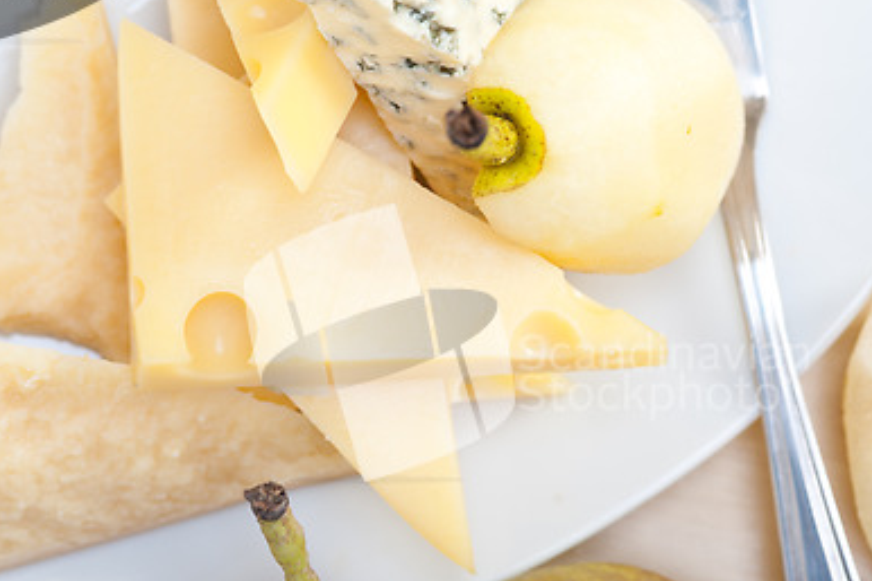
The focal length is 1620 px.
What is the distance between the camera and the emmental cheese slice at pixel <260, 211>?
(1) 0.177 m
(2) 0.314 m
(2)
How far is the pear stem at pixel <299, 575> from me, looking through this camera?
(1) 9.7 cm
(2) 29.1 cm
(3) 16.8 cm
(2)
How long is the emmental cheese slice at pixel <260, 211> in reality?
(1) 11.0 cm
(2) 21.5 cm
(1)
